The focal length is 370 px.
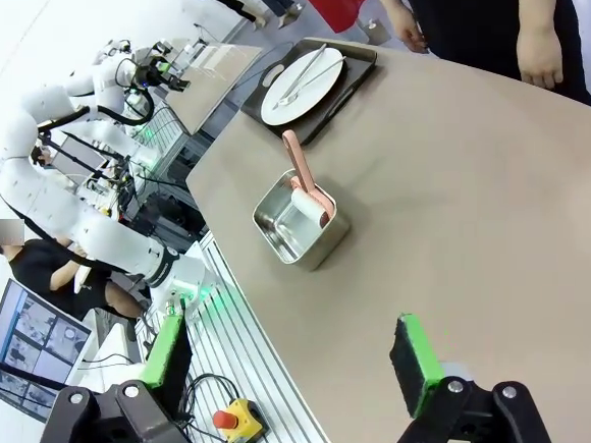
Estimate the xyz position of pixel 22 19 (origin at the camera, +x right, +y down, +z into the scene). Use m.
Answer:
(-3.144, -2.334, 2.929)

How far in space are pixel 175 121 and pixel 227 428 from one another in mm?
1878

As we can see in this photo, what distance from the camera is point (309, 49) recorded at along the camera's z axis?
0.997 m

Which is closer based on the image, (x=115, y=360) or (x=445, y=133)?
(x=445, y=133)

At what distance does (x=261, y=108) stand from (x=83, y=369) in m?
1.280

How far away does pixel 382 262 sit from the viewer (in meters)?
0.526

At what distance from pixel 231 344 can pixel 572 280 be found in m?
0.752

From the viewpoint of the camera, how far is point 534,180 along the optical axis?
0.417 metres

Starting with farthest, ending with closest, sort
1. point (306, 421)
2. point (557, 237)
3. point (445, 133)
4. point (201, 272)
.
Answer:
point (201, 272) → point (306, 421) → point (445, 133) → point (557, 237)

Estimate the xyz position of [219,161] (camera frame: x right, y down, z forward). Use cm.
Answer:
(-21.6, -17.1, 102.4)

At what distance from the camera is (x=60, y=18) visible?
320.6 cm

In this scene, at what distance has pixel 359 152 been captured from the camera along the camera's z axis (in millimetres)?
666

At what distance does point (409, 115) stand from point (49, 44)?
4513 millimetres

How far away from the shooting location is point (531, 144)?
0.441 meters

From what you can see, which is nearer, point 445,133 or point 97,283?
point 445,133

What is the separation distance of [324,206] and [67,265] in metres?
2.237

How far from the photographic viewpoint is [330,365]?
498 millimetres

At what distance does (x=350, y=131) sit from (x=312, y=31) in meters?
2.991

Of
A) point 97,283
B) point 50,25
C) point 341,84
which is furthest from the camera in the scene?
point 50,25

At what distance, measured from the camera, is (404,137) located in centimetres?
60.9

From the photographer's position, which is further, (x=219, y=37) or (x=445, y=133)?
(x=219, y=37)

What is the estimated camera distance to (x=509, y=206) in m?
0.428

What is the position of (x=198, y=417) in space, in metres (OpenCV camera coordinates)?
(-0.249, 0.497, 0.824)
